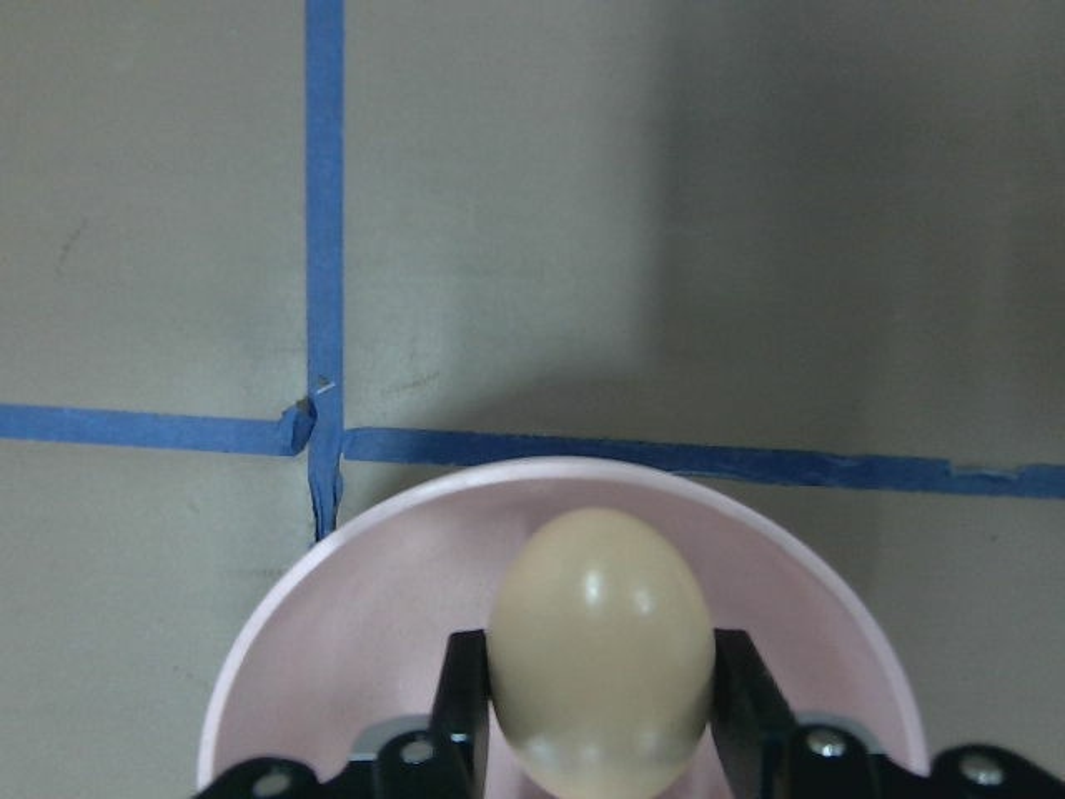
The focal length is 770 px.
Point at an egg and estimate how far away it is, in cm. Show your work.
Pixel: (601, 628)
Opposite edges: (488, 653), (713, 653)
Span in pixels = 713 - 488 = 225 px
True span ~ 4.2 cm
Depth = focal length * true span / span in pixels = 770 * 4.2 / 225 = 14.4 cm
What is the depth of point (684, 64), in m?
0.197
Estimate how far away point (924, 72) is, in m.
0.197
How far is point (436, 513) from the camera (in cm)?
19.5
